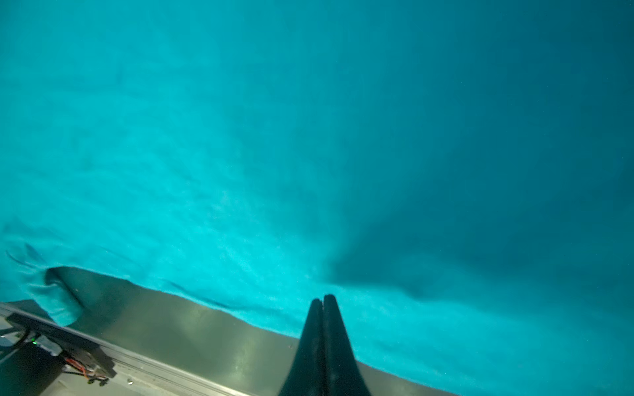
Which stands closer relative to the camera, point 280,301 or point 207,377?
point 280,301

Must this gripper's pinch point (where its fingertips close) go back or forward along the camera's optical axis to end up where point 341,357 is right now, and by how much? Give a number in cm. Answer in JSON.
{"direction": "back", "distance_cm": 3.1}

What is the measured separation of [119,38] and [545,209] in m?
0.145

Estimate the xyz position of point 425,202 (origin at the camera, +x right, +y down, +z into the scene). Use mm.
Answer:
(36, 5, 74)

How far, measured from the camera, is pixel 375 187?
7.7cm

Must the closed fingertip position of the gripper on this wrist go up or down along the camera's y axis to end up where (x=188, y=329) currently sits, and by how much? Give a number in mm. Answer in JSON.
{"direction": "down", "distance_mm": 60}

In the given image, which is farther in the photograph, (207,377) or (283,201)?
(207,377)

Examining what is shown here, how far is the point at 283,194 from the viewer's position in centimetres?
8.9

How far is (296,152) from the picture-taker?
3.07 inches

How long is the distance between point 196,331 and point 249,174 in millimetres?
162

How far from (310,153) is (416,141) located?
1.32 inches

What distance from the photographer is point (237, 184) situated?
92 millimetres

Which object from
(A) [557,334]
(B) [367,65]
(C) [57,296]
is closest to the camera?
(B) [367,65]

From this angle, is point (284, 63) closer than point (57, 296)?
Yes

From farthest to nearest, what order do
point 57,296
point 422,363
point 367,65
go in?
point 57,296
point 422,363
point 367,65

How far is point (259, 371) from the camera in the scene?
0.180 meters

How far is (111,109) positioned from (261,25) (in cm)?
7.5

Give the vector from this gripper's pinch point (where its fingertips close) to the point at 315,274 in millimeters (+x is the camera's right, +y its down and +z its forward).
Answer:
(0, -11, 11)

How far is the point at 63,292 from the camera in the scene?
8.39 inches

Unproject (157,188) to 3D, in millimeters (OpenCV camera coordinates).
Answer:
(-76, 2, 105)

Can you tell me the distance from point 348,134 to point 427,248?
4.9 centimetres

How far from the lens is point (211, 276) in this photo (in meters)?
0.129

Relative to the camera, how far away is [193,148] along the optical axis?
0.288 ft

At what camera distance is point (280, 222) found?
0.315 ft

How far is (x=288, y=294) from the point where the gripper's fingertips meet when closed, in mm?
28

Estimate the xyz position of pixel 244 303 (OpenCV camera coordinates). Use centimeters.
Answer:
(-4.3, 6.5, 13.2)

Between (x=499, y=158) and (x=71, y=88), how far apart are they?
6.25 inches
